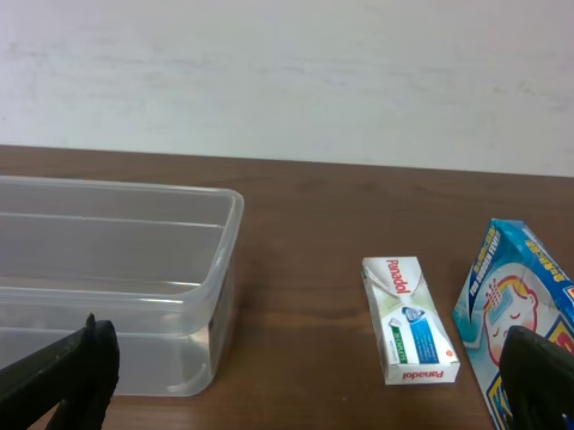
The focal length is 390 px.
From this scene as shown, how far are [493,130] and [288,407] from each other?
1.678 ft

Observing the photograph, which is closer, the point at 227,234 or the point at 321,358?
the point at 227,234

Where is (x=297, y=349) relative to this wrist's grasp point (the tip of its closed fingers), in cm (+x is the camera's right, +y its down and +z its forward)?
(0.3, 7.1, 20.8)

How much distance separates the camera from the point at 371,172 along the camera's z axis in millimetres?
589

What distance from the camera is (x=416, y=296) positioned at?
313mm

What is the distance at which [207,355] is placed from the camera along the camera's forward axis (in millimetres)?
251

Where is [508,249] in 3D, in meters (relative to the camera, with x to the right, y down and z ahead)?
(0.156, 0.024, 0.263)

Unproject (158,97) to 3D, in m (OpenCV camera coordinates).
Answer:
(-0.188, -0.173, 0.579)

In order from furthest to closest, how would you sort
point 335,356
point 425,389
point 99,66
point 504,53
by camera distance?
1. point 99,66
2. point 504,53
3. point 335,356
4. point 425,389

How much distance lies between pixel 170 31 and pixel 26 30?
0.20 m

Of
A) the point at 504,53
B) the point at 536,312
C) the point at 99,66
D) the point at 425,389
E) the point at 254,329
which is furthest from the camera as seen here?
the point at 99,66

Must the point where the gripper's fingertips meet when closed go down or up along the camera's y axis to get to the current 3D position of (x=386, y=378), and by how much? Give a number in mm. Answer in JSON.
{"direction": "down", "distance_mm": 82}

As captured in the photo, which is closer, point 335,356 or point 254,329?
point 335,356

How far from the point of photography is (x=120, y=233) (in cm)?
33.9

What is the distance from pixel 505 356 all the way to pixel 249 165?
52.7cm

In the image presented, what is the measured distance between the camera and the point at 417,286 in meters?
0.32

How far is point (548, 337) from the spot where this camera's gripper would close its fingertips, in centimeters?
19.1

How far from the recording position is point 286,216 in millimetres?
472

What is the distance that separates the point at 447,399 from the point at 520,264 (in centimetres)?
10.8

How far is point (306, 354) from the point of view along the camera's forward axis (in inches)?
11.81

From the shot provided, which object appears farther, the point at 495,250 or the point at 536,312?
the point at 495,250

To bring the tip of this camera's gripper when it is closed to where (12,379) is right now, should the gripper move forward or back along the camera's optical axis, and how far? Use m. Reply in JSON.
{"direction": "back", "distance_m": 0.027}

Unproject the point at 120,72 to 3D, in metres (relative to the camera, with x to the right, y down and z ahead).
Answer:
(-0.237, -0.204, 0.564)

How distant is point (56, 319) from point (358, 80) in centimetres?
47.0

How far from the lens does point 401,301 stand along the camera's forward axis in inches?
12.17

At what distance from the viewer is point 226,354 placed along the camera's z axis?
29.9 cm

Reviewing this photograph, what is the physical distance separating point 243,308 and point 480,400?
0.20 metres
